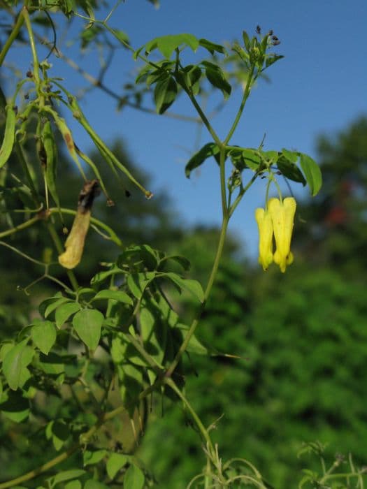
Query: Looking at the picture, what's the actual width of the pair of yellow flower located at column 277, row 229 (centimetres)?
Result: 1.0 cm
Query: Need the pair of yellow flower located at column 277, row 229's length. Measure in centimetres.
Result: 2.1 cm
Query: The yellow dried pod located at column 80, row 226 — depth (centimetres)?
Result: 25.1 cm
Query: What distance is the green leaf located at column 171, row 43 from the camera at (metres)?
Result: 0.248 m
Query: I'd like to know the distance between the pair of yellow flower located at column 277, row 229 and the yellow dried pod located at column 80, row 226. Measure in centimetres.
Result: 6.2 cm
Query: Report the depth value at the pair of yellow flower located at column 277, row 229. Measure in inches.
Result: 10.9 in
